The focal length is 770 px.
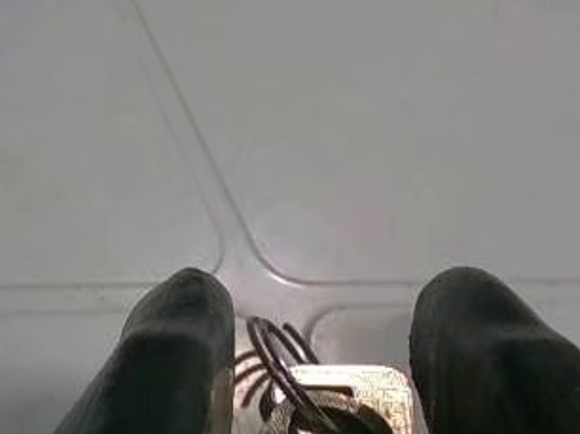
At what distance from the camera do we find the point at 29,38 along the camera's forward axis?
0.16 metres

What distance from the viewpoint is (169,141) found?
15.4 centimetres

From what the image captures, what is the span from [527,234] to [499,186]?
1.4 centimetres

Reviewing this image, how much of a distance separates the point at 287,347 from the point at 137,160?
0.160ft

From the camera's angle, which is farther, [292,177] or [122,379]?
[292,177]

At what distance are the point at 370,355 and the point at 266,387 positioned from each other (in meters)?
0.02

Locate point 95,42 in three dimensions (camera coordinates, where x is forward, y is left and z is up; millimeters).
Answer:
(167, 43, 38)

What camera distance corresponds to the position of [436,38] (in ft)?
0.71

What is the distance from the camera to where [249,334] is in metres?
0.12

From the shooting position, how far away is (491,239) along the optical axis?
166 millimetres

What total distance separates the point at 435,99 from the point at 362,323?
79 mm

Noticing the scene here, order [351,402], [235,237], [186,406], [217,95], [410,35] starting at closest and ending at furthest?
[186,406] < [351,402] < [235,237] < [217,95] < [410,35]

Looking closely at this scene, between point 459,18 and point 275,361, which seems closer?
point 275,361

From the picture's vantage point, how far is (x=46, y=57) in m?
0.16

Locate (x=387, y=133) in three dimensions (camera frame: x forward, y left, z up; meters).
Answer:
(0.179, -0.022, 0.019)

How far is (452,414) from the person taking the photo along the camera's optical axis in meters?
0.09

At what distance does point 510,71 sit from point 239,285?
12.0cm

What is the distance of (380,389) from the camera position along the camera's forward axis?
117mm

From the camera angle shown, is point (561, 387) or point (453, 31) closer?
point (561, 387)

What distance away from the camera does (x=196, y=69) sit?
0.17 meters

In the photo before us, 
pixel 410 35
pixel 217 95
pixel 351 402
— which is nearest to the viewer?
pixel 351 402

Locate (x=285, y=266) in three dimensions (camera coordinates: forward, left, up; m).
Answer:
(0.141, 0.001, -0.009)

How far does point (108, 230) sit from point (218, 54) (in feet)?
0.20
